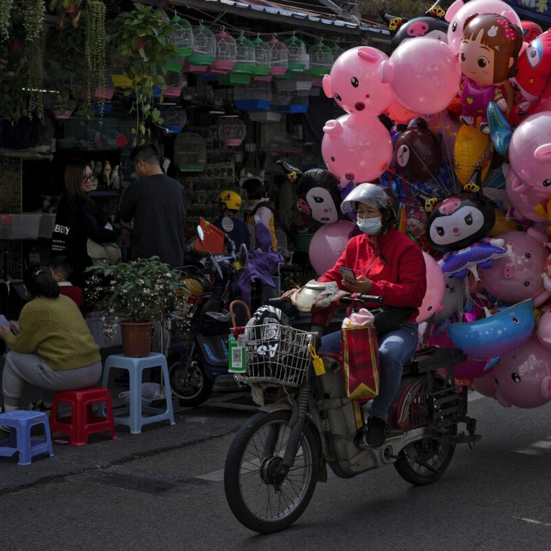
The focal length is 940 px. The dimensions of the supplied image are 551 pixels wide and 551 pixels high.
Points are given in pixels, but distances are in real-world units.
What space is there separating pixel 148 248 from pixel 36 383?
215 centimetres

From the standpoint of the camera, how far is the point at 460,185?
7152mm

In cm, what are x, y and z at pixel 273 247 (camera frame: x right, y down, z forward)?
(-2, -36, 1205)

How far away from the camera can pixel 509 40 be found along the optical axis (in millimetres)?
6445

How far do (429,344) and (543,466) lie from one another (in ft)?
3.97

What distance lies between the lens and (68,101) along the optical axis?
1044 cm

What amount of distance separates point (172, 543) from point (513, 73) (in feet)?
12.9

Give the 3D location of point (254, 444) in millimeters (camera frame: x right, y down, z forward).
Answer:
(-113, 923, 5152)

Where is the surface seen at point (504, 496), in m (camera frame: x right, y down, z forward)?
(1.44, 1.39, 5.92)

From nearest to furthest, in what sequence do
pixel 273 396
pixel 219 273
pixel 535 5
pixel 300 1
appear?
pixel 273 396 < pixel 219 273 < pixel 300 1 < pixel 535 5

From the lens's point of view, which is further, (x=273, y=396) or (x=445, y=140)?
(x=445, y=140)

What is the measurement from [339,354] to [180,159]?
758 cm

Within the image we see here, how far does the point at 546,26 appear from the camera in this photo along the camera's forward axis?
1878 centimetres

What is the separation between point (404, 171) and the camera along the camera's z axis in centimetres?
731

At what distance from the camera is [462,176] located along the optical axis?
6988 mm

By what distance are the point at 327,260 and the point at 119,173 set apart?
4.88 meters

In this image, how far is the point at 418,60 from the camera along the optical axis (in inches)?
268

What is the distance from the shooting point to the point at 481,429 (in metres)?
7.67

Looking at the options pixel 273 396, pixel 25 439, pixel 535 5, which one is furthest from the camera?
pixel 535 5

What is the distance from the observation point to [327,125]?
7516 millimetres

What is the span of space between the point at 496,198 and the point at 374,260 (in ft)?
5.34

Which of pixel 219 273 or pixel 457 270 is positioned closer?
pixel 457 270

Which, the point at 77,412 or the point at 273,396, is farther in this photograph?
the point at 77,412
